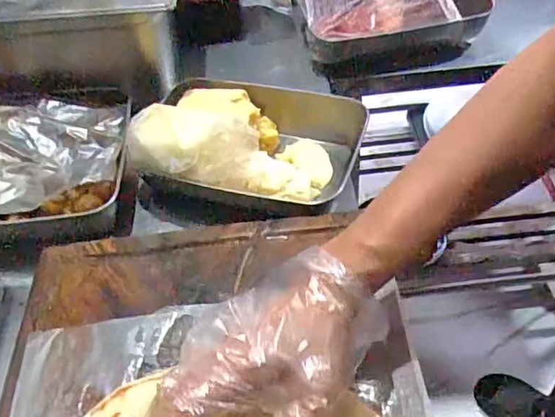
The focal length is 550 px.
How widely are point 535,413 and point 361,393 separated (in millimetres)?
968

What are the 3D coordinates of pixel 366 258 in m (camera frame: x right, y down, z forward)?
(0.055, 0.031, 0.336)

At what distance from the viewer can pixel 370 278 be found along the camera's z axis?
0.335 m

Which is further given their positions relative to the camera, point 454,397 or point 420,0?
point 454,397

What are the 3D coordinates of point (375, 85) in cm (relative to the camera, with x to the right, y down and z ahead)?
(12.4, -15.7, 69.5)

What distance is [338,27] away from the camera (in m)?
0.665

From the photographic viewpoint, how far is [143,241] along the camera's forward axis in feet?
1.605

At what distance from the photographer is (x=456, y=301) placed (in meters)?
1.349

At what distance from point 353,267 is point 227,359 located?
9.4cm

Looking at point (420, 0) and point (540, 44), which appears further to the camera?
point (420, 0)

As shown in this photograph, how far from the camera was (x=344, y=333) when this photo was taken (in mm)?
323

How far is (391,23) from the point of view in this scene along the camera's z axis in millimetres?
723

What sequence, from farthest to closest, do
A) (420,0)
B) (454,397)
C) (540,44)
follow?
(454,397) → (420,0) → (540,44)

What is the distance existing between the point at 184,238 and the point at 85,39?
0.846ft

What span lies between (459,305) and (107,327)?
109.2 centimetres

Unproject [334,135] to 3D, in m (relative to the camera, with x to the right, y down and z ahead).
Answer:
(0.062, -0.079, 0.593)

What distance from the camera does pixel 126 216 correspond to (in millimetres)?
555

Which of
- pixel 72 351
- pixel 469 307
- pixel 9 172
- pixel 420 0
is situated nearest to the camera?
pixel 72 351

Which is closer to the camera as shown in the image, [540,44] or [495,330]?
[540,44]

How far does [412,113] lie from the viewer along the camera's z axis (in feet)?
4.582

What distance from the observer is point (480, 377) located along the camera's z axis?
4.012 ft

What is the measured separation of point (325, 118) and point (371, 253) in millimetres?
277

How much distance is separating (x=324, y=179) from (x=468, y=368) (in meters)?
0.887
